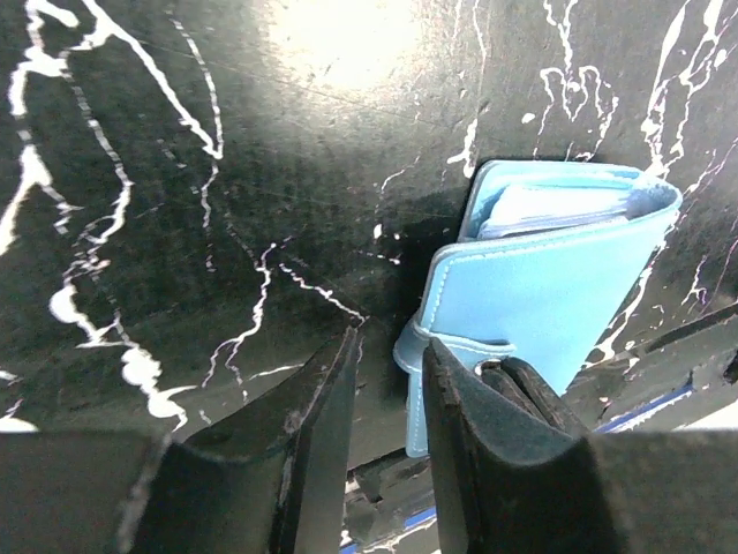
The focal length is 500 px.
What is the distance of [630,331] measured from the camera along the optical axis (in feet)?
0.772

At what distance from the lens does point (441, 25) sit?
10.7cm

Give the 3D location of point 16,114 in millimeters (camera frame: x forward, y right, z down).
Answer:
(87, -60, -28)

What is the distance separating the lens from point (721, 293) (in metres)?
0.254

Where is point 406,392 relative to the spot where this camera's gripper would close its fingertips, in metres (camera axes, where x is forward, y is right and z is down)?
(0.038, 0.009, 0.024)

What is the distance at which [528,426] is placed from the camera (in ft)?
0.252

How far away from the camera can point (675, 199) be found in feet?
0.482

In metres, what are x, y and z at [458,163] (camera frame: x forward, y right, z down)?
(0.132, 0.024, -0.030)

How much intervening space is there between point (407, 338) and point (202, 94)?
3.38 inches

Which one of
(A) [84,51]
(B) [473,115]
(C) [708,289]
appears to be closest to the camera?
(A) [84,51]

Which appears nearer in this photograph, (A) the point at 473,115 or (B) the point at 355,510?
(A) the point at 473,115

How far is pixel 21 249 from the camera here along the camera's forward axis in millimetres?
100

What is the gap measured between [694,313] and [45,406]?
0.285 meters

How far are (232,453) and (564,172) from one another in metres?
0.119

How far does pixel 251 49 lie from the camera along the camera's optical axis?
0.312 ft

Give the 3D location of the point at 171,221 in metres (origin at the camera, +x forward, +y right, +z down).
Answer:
(0.110, -0.042, -0.012)

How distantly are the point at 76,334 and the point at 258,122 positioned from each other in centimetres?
6.4

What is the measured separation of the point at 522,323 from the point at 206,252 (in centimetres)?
9.7

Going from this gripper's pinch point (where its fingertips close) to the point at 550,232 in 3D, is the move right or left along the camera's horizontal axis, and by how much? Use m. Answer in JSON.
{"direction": "right", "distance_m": 0.045}

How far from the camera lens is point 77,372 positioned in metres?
0.123

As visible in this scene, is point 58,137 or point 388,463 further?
point 388,463

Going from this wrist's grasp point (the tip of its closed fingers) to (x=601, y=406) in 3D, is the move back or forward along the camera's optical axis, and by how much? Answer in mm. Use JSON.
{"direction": "forward", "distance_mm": 133}

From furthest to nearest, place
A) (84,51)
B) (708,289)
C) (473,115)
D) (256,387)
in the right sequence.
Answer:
(708,289) → (256,387) → (473,115) → (84,51)

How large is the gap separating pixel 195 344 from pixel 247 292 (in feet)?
0.066

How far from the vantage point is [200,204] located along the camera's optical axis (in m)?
0.110

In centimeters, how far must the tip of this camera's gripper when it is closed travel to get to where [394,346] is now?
1.8

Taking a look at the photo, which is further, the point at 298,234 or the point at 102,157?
the point at 298,234
